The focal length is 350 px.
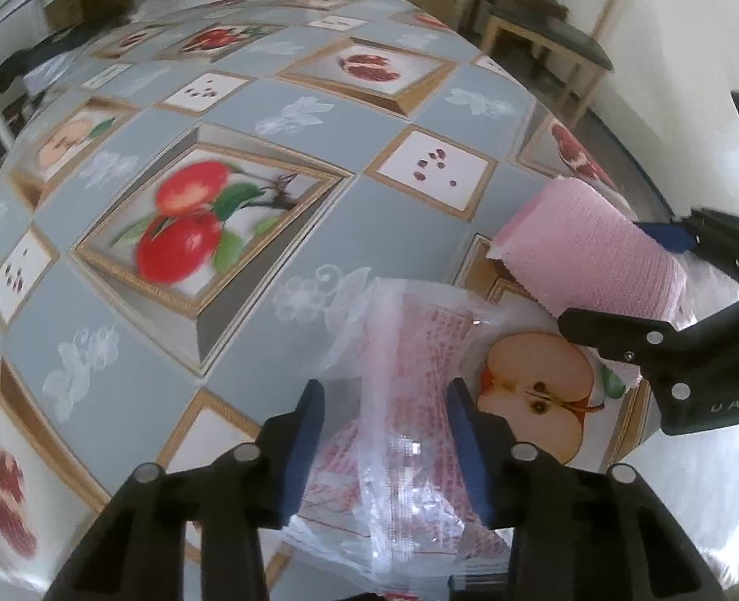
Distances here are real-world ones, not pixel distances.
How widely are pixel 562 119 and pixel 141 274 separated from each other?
60.86 inches

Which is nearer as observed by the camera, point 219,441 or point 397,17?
point 219,441

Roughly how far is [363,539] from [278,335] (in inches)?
3.47

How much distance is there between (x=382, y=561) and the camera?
0.087 metres

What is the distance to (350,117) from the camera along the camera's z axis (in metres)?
0.216

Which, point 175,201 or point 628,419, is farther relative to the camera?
point 175,201

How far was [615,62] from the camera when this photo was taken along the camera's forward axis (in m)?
0.961

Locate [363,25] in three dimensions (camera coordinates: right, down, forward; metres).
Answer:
(-0.012, -0.326, 0.314)

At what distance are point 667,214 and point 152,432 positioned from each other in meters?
1.619

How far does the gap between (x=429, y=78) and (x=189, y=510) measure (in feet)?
1.064

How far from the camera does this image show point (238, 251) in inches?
6.30

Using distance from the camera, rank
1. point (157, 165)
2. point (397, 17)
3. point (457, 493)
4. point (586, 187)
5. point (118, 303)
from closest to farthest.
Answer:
point (457, 493)
point (118, 303)
point (586, 187)
point (157, 165)
point (397, 17)

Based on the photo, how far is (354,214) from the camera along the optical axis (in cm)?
17.6

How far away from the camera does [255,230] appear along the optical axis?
0.545 ft

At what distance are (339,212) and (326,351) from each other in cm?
7.5

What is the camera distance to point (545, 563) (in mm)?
41

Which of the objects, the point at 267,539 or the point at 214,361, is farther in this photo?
the point at 214,361

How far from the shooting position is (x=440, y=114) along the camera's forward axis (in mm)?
227

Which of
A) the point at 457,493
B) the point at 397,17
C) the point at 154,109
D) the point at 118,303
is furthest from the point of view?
the point at 397,17

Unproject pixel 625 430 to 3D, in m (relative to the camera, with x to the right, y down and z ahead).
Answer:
(0.133, 0.068, 0.134)

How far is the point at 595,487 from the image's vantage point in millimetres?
59

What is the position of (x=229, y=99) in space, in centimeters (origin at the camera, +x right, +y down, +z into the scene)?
(-11.1, -15.6, 22.0)

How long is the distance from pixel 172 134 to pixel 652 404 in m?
0.357
